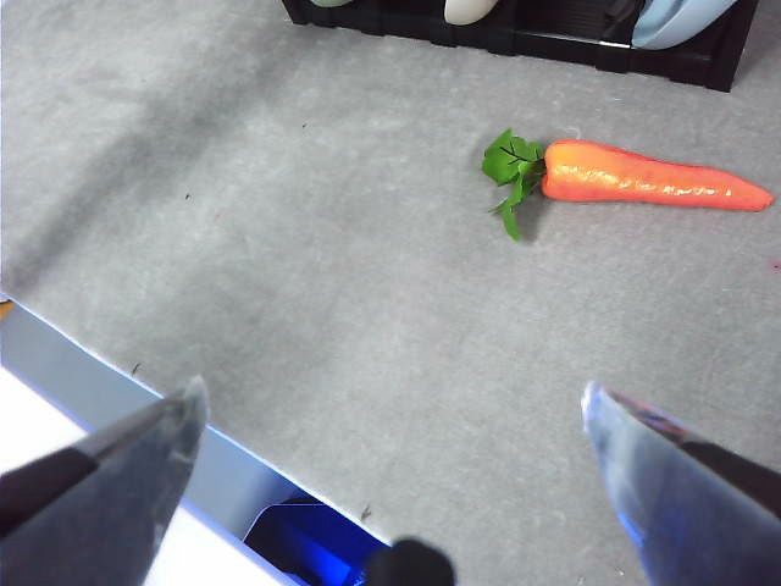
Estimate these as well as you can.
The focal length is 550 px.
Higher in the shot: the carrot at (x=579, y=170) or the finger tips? The carrot at (x=579, y=170).
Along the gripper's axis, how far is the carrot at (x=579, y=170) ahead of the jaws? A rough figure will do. Approx. 0.25 m.
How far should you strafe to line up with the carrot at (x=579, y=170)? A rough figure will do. 0.12 m to the right.
